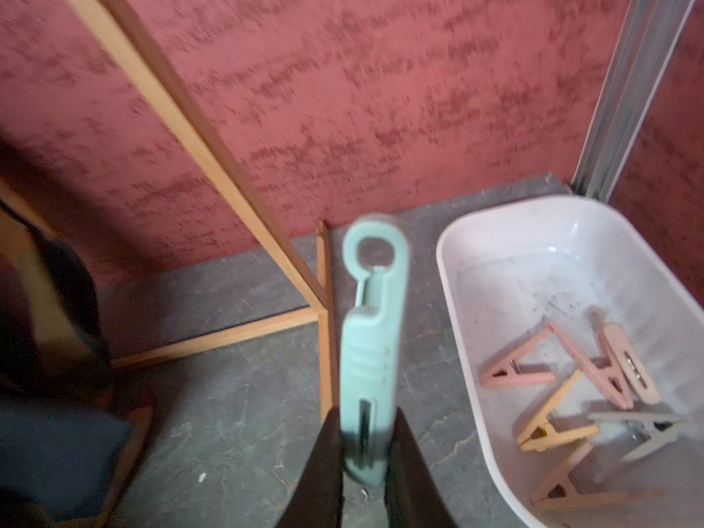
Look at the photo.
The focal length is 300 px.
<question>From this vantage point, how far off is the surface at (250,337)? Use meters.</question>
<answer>0.377 metres</answer>
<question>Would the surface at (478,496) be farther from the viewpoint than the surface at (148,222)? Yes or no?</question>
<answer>no</answer>
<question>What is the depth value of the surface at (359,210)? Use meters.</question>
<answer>0.428 metres</answer>
